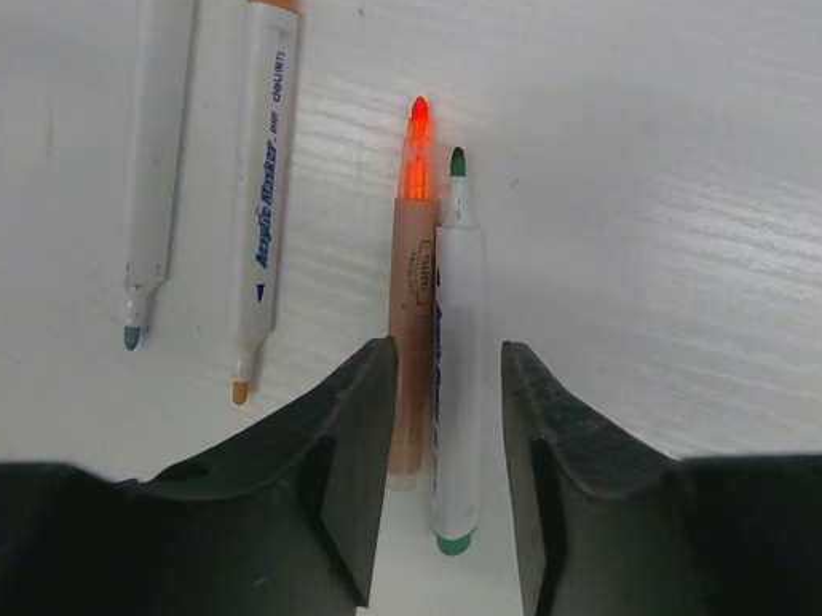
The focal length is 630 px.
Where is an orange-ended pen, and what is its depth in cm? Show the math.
Pixel: (260, 195)
Edge pixels: (239, 189), (286, 192)
Size in the image = √((286 − 239)² + (192 − 189)²) = 47 px
Actual size ≈ 1.2 cm
Distance = focal length × actual size ÷ size in the image = 630 × 1.2 ÷ 47 = 16.1 cm
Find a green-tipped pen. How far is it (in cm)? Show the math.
Pixel: (458, 371)
Edge pixels: (454, 554), (464, 151)
Size in the image = √((464 − 454)² + (554 − 151)²) = 403 px
Actual size ≈ 11.3 cm
Distance = focal length × actual size ÷ size in the image = 630 × 11.3 ÷ 403 = 17.7 cm
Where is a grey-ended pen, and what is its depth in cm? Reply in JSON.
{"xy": [157, 131], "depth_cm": 16.4}
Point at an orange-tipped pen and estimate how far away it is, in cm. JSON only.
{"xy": [412, 323], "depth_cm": 16.6}
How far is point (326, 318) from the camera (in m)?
0.174
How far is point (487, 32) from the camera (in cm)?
15.9
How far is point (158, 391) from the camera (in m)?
0.181
